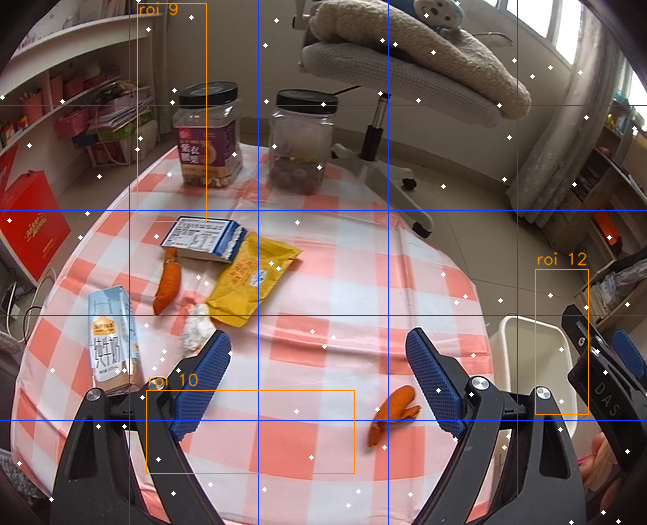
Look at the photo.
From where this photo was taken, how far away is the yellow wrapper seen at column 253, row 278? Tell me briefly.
It's about 27.8 centimeters away.
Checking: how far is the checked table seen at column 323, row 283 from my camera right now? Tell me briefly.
Maybe 29.7 centimeters.
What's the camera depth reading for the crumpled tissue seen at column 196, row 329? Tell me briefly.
The crumpled tissue seen at column 196, row 329 sits about 20.7 centimeters away.
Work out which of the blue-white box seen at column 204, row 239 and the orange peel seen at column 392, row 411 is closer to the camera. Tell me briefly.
Looks like the orange peel.
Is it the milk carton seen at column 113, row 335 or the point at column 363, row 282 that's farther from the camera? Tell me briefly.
The point at column 363, row 282 is further away.
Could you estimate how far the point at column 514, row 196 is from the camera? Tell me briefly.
That's 104.2 centimeters.
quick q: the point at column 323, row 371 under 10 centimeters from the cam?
No
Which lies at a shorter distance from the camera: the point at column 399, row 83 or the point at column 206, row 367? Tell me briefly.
The point at column 206, row 367, I think.
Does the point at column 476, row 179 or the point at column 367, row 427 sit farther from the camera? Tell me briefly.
The point at column 476, row 179 is farther.
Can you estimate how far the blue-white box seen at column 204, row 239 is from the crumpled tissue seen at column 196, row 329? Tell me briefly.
Just about 12.2 centimeters.
